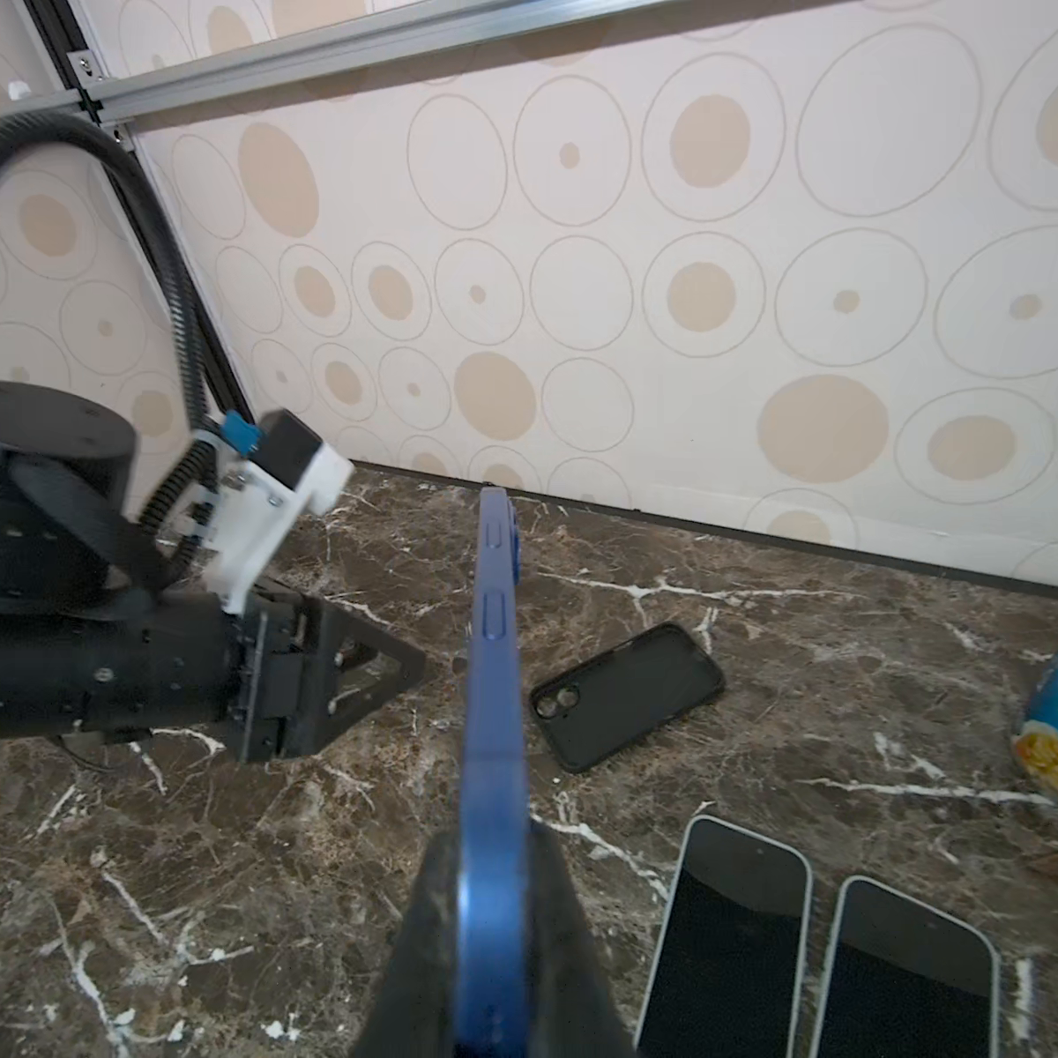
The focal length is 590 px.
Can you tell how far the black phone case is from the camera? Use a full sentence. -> The black phone case lies at roughly 18.7 inches from the camera.
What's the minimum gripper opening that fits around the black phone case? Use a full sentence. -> The black phone case is roughly 2.8 inches across.
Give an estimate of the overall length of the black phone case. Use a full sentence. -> At full length, the black phone case measures close to 5.8 inches.
